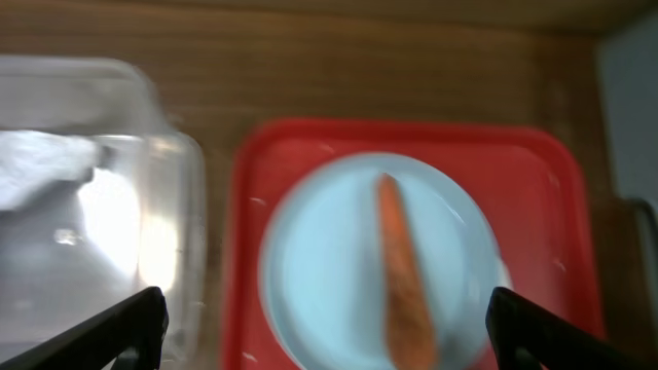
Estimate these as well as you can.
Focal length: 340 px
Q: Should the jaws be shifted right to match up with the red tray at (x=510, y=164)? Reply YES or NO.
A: YES
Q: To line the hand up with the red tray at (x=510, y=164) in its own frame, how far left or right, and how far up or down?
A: right 0.165 m; down 0.044 m
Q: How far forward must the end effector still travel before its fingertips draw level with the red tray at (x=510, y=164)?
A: 0.211 m
